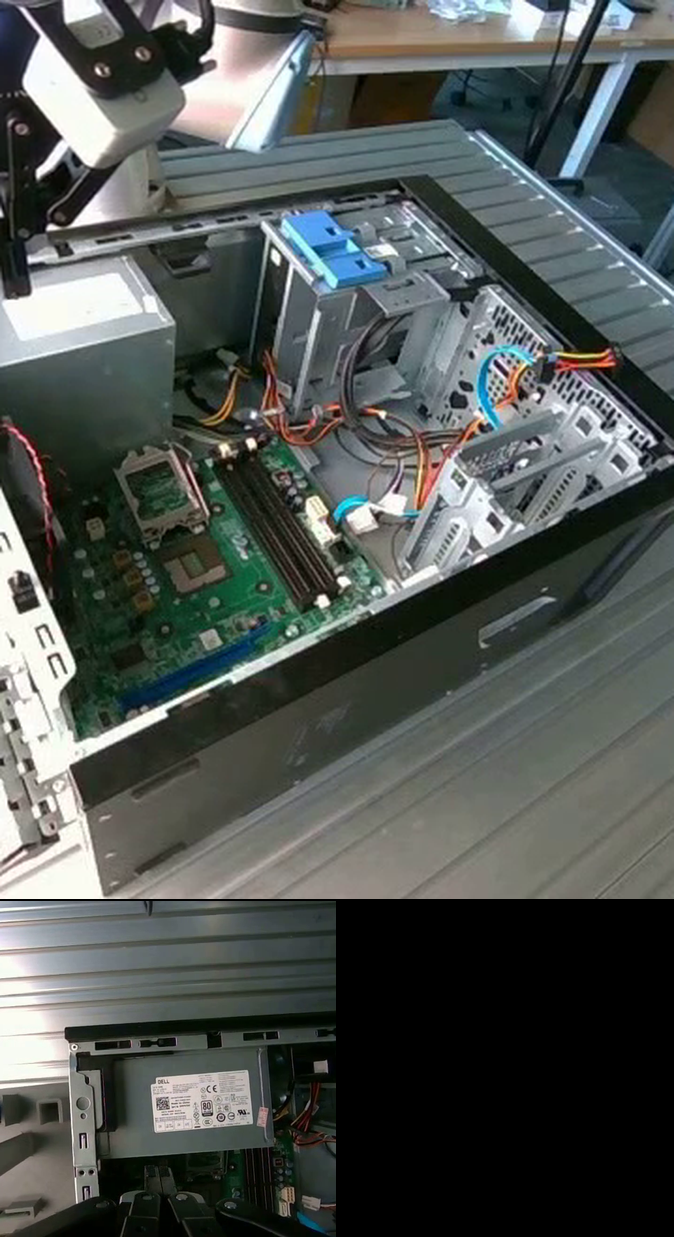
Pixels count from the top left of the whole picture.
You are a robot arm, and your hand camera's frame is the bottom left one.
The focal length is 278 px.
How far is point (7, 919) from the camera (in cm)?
38.2
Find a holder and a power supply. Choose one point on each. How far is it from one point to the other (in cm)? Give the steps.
Holder: at (4, 1153), depth ≈ 28.3 cm
Power supply: at (193, 1104), depth ≈ 21.6 cm
Gap across the image ≈ 19.0 cm
Depth gap = 28.3 - 21.6 = 6.7 cm
Straight-line distance = √(gap across the image² + depth gap²) = √(19.0² + 6.7²) = 20.1 cm
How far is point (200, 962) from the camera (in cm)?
38.3
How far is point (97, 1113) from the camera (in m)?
0.202
